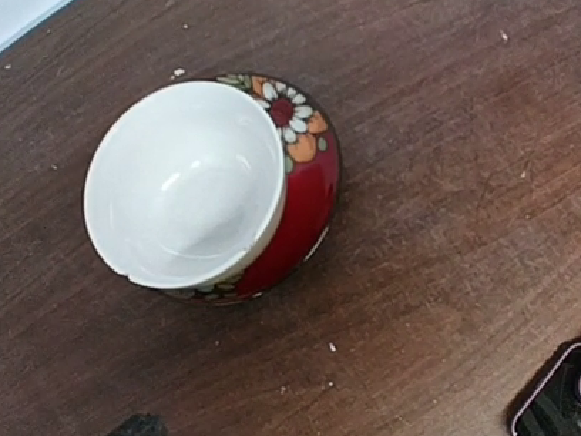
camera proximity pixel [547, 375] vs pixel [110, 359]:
pixel [547, 375]
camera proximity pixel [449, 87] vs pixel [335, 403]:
pixel [335, 403]
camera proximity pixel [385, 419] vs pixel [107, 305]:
pixel [385, 419]
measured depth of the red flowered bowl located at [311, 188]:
29 centimeters
